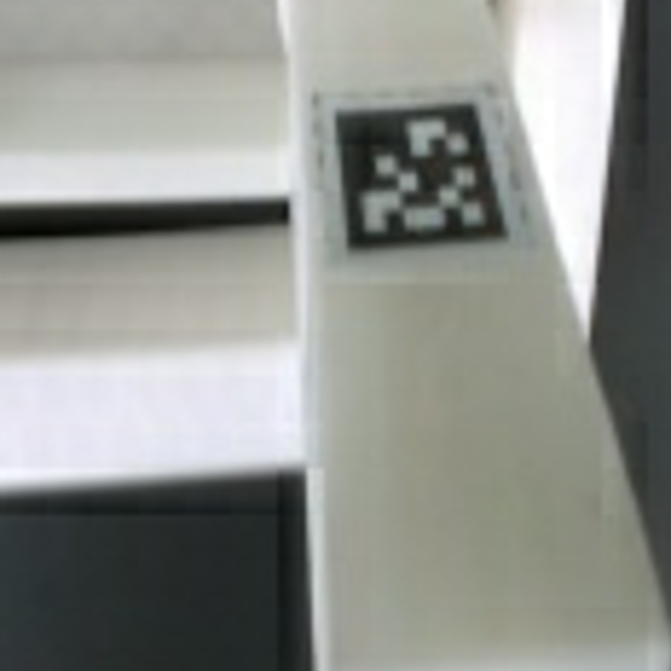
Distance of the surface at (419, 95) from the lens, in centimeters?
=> 13.1 centimeters
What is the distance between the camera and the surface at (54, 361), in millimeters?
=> 208 millimeters
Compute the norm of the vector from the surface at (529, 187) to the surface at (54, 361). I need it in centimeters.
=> 12.7 centimeters
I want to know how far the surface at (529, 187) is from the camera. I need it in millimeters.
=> 119 millimeters
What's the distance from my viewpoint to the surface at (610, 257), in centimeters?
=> 24.1 centimeters
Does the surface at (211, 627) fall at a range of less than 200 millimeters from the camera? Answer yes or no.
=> no
